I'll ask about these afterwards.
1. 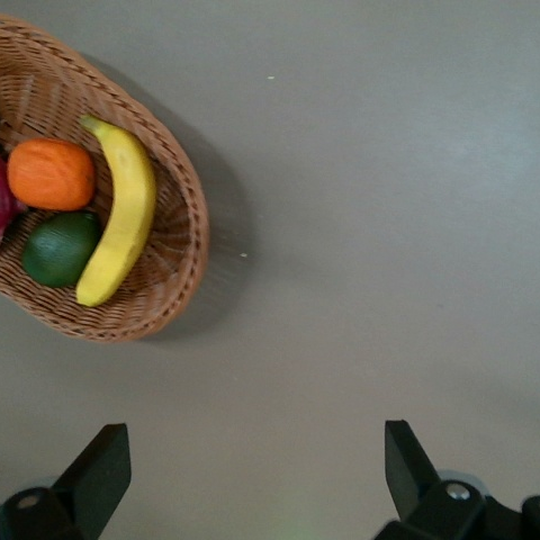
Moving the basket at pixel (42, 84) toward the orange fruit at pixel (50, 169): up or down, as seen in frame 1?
Down
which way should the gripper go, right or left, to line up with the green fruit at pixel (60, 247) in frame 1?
Left
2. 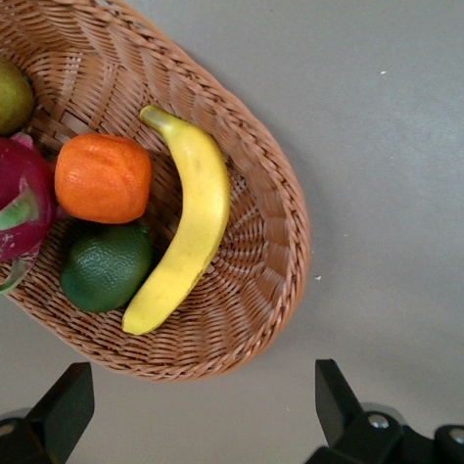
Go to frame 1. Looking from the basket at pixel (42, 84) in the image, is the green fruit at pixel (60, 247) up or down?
Down
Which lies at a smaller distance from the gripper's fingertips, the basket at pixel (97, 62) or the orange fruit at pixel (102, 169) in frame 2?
The orange fruit
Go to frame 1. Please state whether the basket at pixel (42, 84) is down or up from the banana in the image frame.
Up
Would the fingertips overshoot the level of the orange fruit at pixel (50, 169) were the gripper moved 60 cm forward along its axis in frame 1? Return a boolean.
True
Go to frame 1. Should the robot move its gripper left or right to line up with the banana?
Left
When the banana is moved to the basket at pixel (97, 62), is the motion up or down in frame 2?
Up
